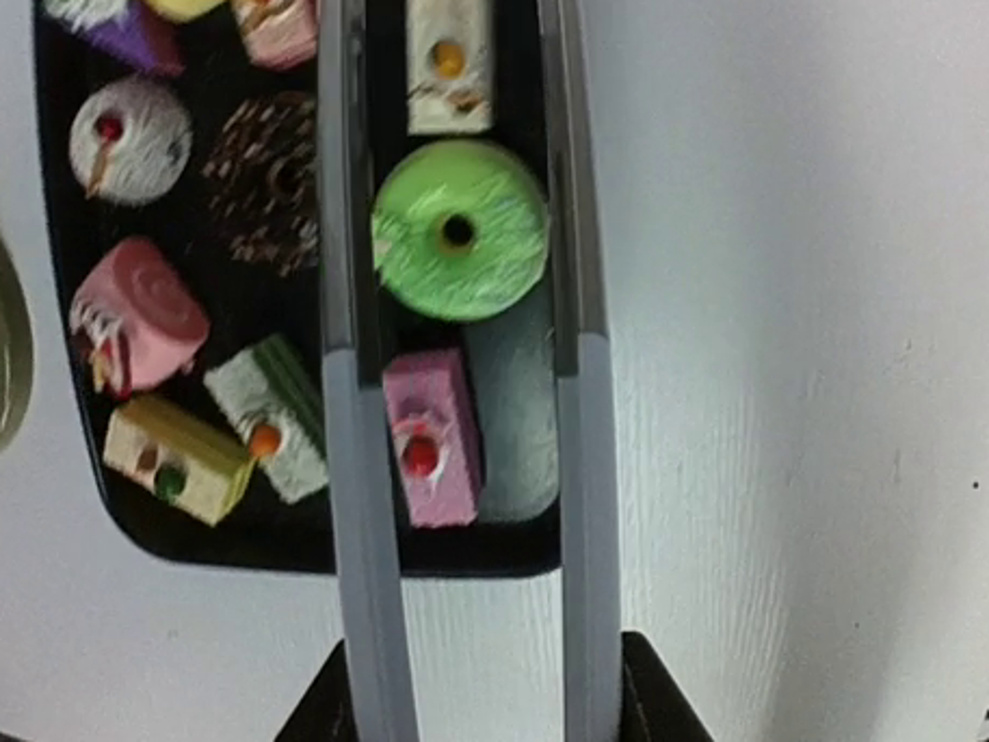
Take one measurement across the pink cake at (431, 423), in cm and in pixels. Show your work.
Real size: about 7.0 cm
Endpoints: (417, 353), (453, 524)
Size in the image = sqrt((453 - 417)^2 + (524 - 353)^2) = 175 px
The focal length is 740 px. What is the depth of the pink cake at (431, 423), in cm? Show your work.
Distance from the camera = focal length * real size / size in the image = 740 * 7.0 / 175 = 29.6 cm
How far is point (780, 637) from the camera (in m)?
0.320
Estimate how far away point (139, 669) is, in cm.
37.6
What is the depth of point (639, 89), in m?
0.284
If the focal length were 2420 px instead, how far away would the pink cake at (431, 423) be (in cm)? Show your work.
Distance from the camera = focal length * real size / size in the image = 2420 * 7.0 / 175 = 96.8 cm
